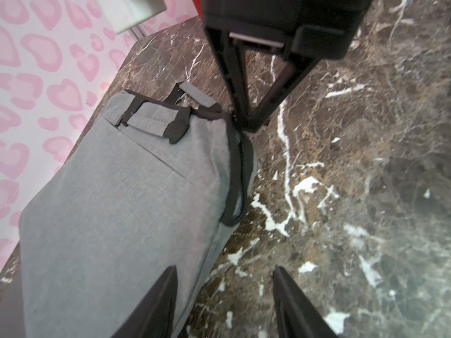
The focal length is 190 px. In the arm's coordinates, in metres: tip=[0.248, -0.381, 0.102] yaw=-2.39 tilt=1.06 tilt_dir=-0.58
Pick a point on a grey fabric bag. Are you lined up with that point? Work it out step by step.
Grey fabric bag: pixel (141, 207)
Spot straight below the gripper: (266, 281)
Gap right in the image ~ -0.123 m
Gap up in the image ~ 0.069 m
Image right, in the arm's axes = (cos(yaw), sin(yaw)) = (cos(-2.39), sin(-2.39)) = (-0.731, -0.683)
Image up, in the arm's axes = (-sin(yaw), cos(yaw)) = (0.683, -0.731)
Move = gap right * image right + gap up * image up = -0.123 * (-0.731, -0.683) + 0.069 * (0.683, -0.731) = (0.137, 0.034) m
New position = tip + move = (0.248, -0.381) + (0.137, 0.034) = (0.385, -0.347) m
Distance to move = sqrt(0.137**2 + 0.034**2) = 0.141 m
Lined up (within 0.02 m)? 0.141 >= 0.02, so no
